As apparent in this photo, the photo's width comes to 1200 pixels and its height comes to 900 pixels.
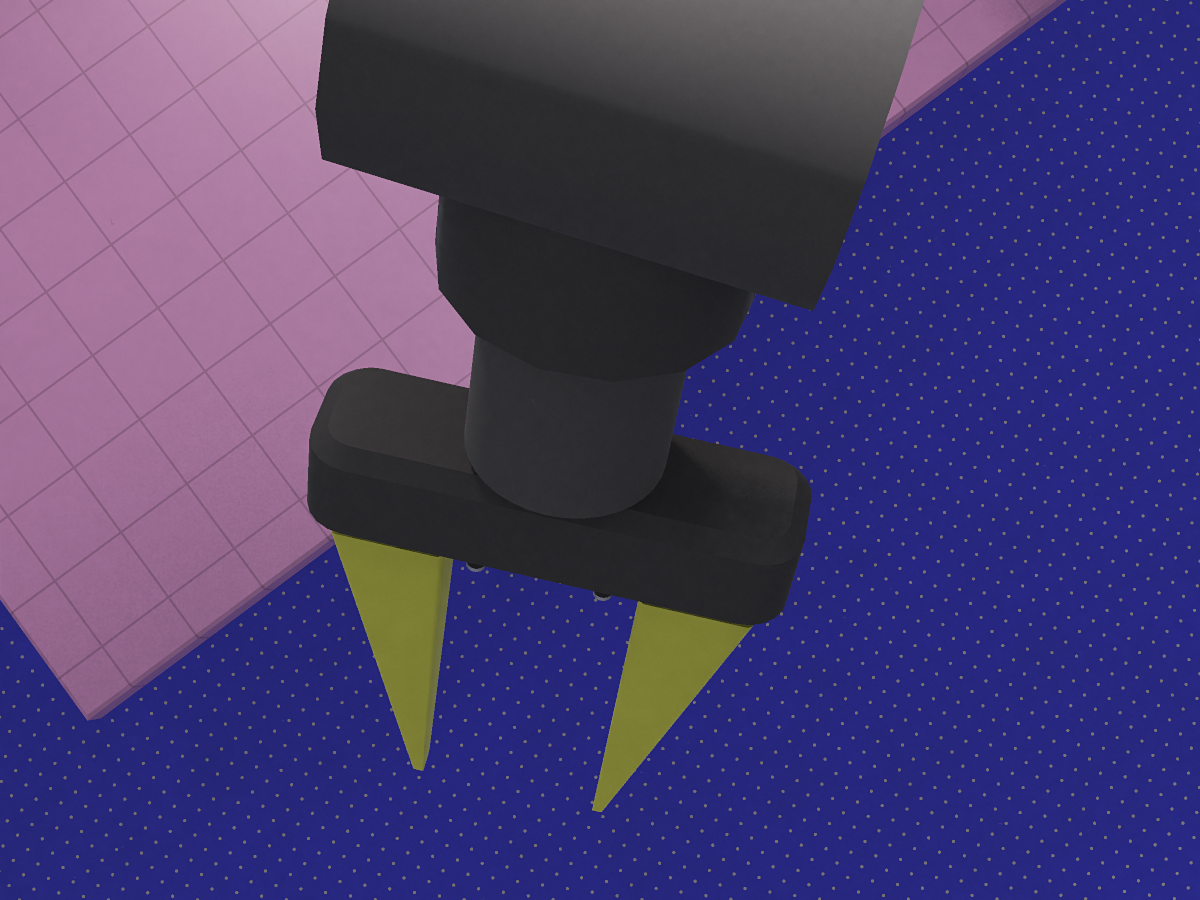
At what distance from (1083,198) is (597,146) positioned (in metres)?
1.35

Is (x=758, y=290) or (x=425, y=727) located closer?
(x=758, y=290)

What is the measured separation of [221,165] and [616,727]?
1.678 feet

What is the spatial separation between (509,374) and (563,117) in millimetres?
97

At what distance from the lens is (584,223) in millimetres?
400

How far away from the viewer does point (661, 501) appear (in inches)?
19.54

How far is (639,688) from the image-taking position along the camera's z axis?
0.55m

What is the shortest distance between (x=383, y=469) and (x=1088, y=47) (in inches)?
51.59

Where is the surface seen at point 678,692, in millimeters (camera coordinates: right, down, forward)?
(22, 67, 548)

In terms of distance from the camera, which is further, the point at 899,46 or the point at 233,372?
the point at 233,372

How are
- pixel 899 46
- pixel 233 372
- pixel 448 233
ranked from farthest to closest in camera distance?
pixel 233 372 → pixel 448 233 → pixel 899 46

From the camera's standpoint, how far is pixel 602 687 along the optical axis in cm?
161.9

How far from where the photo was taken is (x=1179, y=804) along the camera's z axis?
1612 mm

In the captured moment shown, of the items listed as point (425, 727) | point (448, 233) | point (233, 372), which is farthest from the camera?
point (233, 372)

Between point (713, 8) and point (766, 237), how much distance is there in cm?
4.6

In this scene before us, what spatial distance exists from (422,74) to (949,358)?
1.31 meters

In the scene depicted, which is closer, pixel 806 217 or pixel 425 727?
pixel 806 217

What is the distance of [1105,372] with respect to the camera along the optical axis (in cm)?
164.5

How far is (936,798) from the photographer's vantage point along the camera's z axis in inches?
63.45

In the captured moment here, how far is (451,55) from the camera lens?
1.219 feet

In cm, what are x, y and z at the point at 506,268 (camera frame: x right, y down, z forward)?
(-2.0, -3.9, 42.3)

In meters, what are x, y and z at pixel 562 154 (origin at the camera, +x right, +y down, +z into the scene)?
(-0.007, -0.057, 0.382)

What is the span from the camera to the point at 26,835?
1.61 metres
